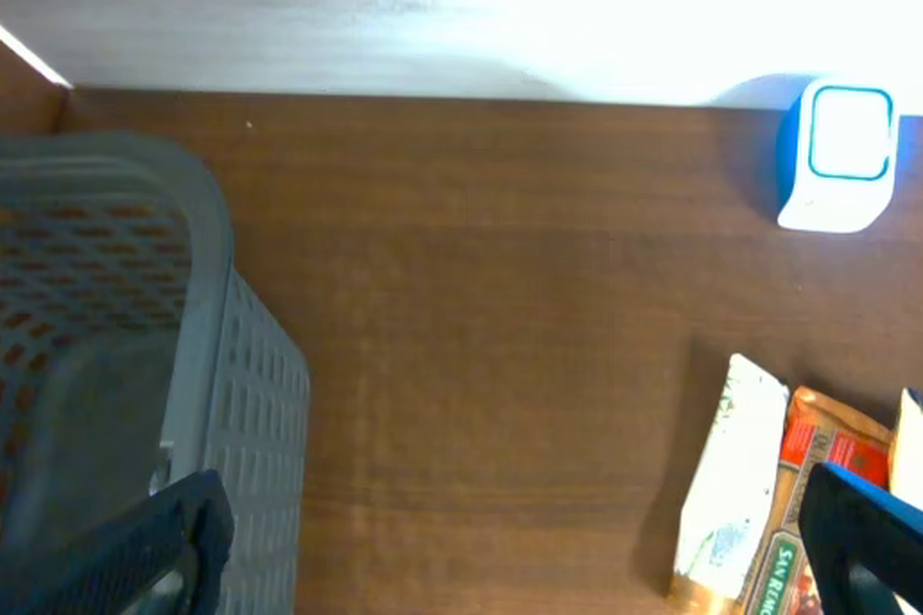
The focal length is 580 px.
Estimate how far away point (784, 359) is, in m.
0.544
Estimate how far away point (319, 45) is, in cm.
57.1
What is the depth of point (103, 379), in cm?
52.2
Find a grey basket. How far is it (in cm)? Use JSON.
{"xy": [126, 366], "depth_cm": 52.6}
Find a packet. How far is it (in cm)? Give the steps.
Location: (726, 506)
Edge pixels: (693, 478), (770, 503)
Size in the image = sqrt((770 - 693)^2 + (503 - 478)^2) = 81 px
Actual size ≈ 6.2 cm
Depth = focal length * actual size / size in the image = 580 * 6.2 / 81 = 44.4 cm
